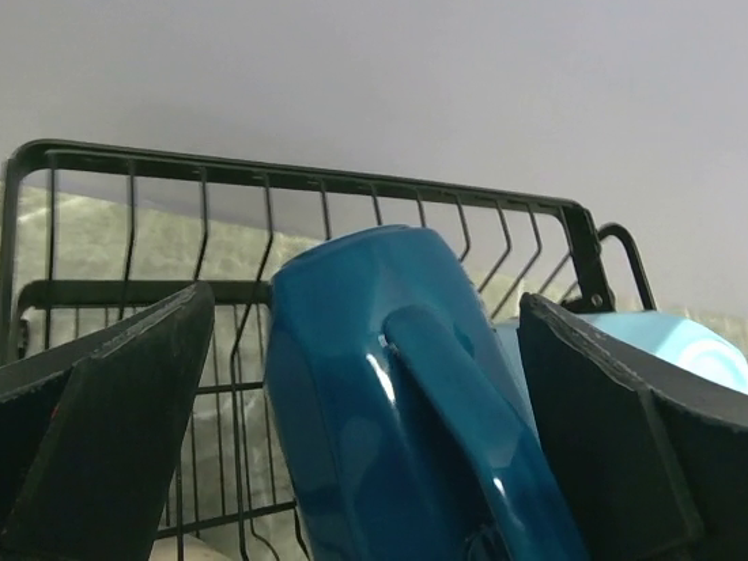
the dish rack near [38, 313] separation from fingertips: 31 cm.
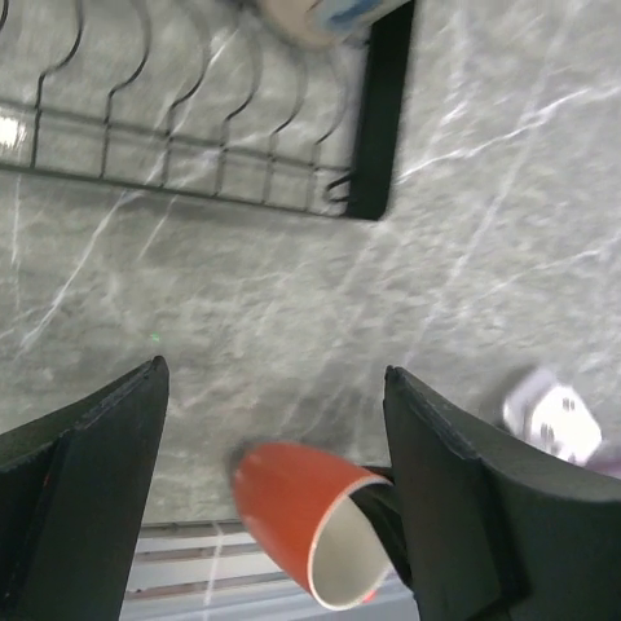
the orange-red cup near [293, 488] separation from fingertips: 19 cm.
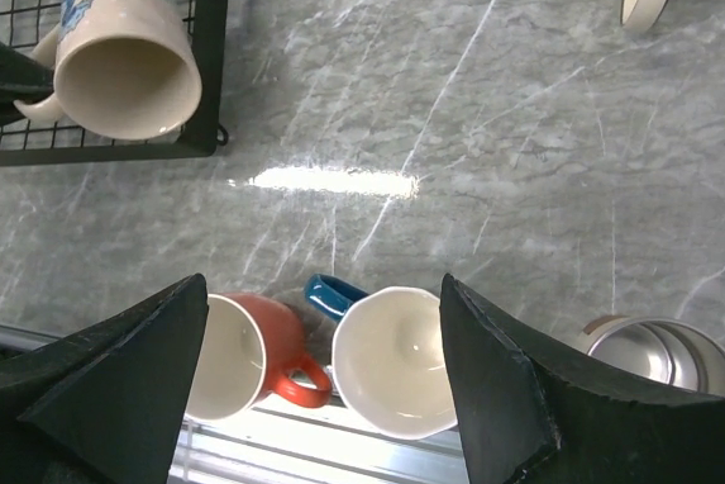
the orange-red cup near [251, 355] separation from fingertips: 29 cm.
